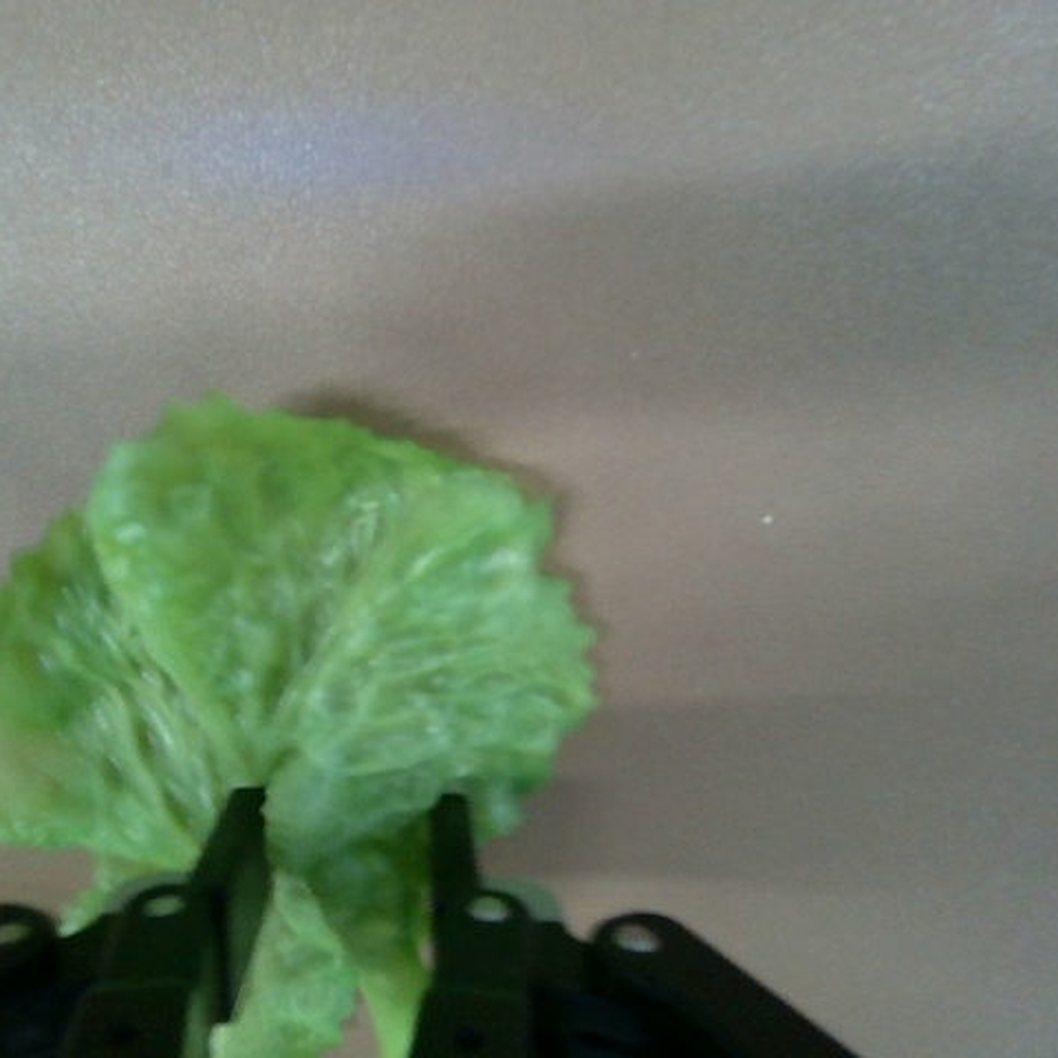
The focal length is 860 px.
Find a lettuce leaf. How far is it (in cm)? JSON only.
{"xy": [298, 607], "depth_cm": 13.4}
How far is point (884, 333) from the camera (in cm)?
12.2
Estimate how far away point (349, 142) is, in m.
0.124
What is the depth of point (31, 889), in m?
0.184
